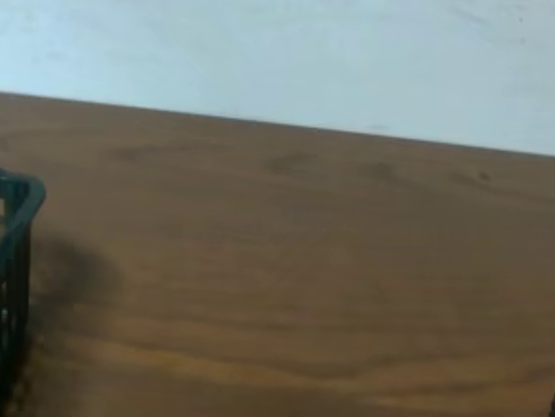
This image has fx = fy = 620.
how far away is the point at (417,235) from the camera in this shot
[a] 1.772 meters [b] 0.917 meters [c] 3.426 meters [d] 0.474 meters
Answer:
d
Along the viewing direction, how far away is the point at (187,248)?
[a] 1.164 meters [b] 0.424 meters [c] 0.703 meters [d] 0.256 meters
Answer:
b
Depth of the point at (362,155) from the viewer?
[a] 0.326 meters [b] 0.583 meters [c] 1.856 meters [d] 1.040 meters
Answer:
b
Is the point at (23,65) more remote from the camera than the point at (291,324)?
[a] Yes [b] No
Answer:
a
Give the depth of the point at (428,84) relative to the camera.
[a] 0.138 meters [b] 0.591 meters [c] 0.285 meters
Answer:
b
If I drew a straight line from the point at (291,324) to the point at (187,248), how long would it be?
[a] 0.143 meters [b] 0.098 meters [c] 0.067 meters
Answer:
b
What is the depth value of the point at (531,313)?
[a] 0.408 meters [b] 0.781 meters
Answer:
a
